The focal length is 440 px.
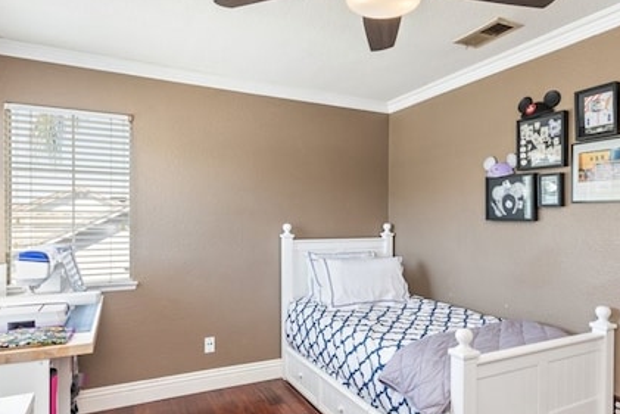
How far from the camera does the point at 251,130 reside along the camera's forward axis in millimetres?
3620

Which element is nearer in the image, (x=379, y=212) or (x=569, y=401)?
(x=569, y=401)

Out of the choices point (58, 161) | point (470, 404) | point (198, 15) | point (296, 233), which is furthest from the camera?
point (296, 233)

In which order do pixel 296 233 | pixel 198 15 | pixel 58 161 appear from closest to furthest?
pixel 198 15, pixel 58 161, pixel 296 233

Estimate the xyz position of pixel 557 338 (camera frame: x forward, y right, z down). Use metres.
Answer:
(2.14, 1.28, 0.68)

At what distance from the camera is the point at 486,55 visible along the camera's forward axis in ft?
9.34

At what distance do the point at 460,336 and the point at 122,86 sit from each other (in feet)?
9.23

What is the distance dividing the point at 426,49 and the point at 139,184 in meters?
2.19

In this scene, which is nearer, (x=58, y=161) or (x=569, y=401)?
(x=569, y=401)

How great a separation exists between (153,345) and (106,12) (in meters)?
2.19

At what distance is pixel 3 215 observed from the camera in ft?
9.67

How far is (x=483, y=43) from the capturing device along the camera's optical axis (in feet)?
8.71

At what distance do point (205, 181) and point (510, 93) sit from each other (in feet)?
7.48

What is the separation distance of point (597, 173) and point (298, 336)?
2262 millimetres

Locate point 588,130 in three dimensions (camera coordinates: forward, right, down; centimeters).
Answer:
(229, 153, -42)

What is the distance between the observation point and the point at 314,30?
2.60 m

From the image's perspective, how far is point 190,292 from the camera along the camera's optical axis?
3384mm

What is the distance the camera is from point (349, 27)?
100 inches

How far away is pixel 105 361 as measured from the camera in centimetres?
316

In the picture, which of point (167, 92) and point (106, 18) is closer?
point (106, 18)

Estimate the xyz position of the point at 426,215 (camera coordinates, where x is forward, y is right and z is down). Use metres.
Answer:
(3.62, 0.99, 0.08)

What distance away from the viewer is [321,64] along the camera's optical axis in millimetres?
3152

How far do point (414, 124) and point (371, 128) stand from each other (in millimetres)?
439
